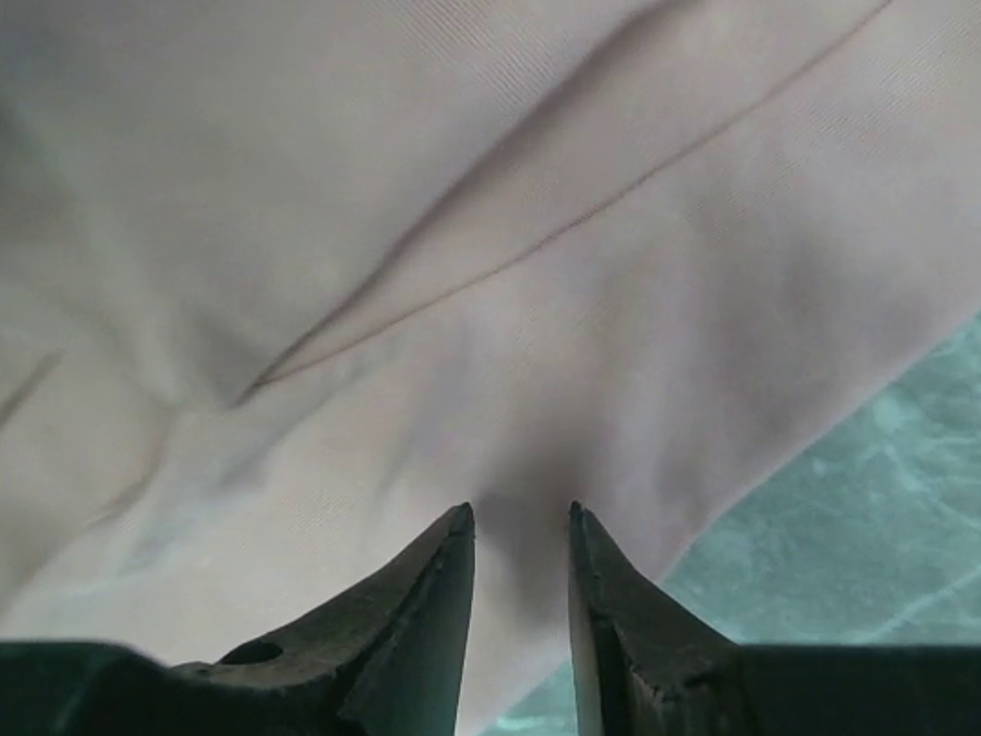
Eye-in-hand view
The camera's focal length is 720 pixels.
**Question:** Quick sanity check: is the cloth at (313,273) closer than 130 mm to the end effector tips? Yes or no?
**Answer:** Yes

